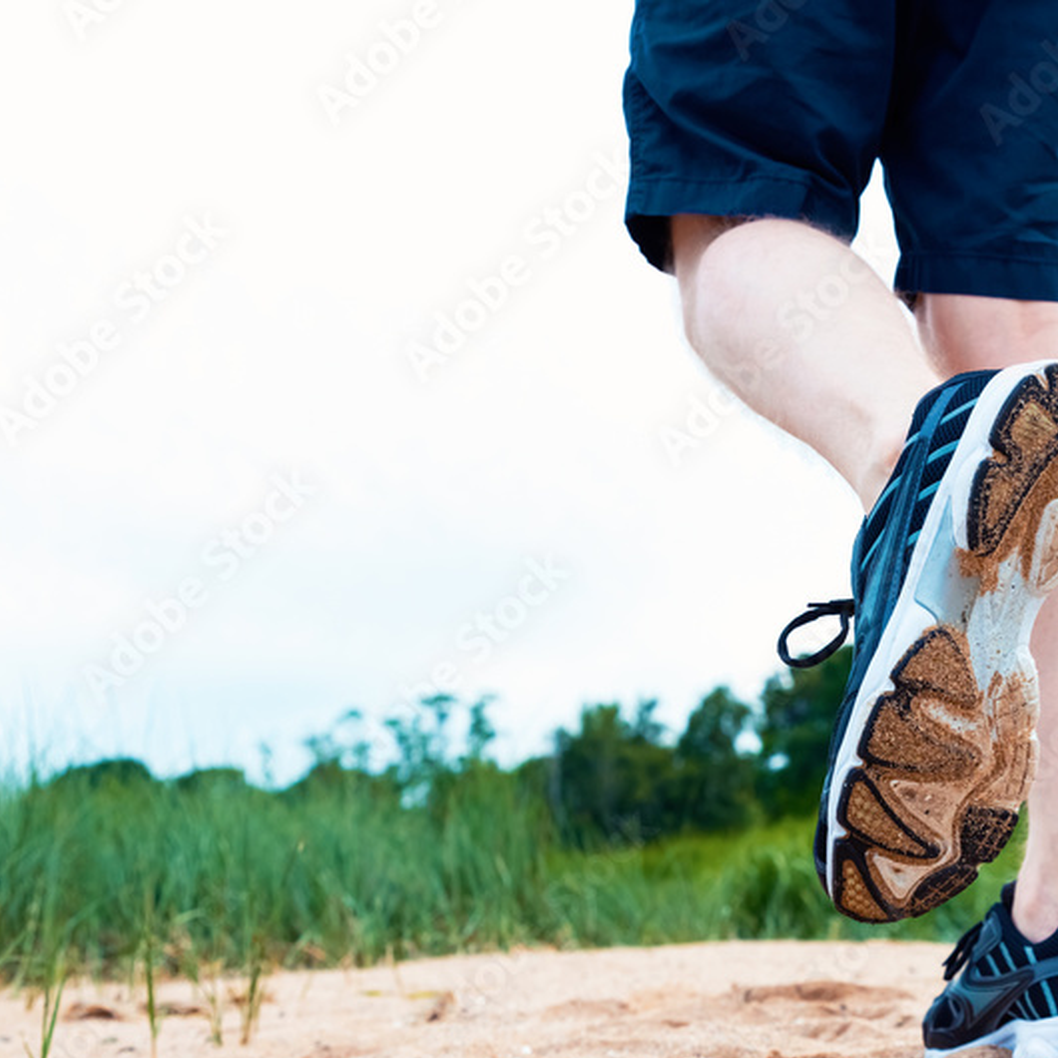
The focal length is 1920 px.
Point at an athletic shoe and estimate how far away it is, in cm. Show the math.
Pixel: (957, 629)
Edge pixels: (869, 917), (1037, 362)
Apparent size = sqrt((1037 - 869)**2 + (917 - 362)**2) = 580 px
Real size ~ 27.0 cm
Distance = focal length * real size / apparent size = 1920 * 27.0 / 580 = 89.4 cm
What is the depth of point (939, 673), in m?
0.886
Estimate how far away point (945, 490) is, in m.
0.870
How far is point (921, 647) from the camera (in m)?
0.882
